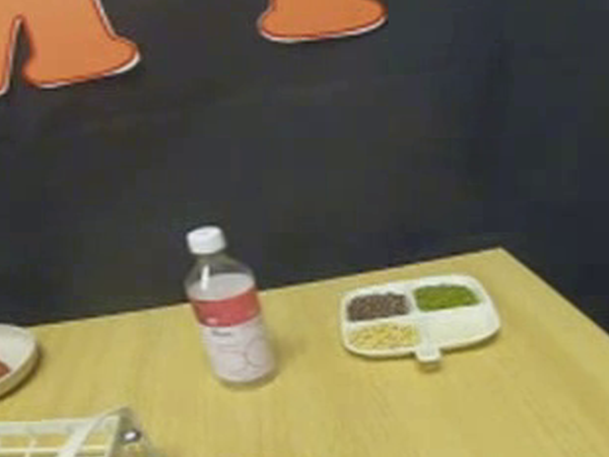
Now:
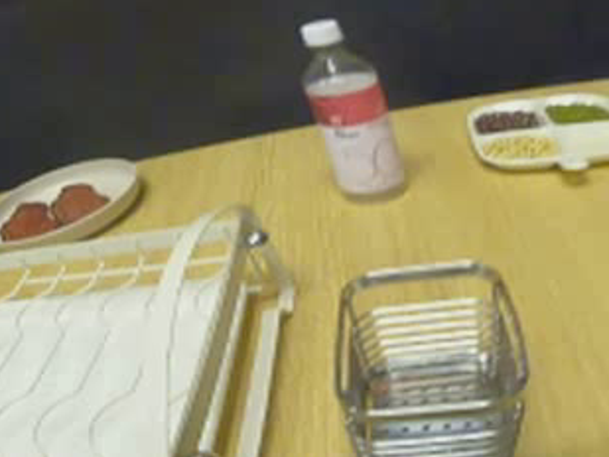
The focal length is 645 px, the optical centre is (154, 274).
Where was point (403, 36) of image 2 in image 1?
[291, 213]
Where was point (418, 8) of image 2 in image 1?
[309, 187]
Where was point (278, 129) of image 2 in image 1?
[168, 304]
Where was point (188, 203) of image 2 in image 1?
[79, 378]
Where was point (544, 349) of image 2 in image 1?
out of view
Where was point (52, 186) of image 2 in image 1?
out of view
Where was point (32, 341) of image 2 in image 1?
out of view
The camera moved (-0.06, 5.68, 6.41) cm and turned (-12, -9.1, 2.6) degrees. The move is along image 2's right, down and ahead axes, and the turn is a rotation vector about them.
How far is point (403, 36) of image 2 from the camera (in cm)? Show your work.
In image 1: (291, 213)
Lens distortion: too large to triangulate
Depth ~ 62.7 cm
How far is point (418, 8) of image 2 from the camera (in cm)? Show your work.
In image 1: (309, 187)
Lens distortion: too large to triangulate
Depth ~ 59.9 cm
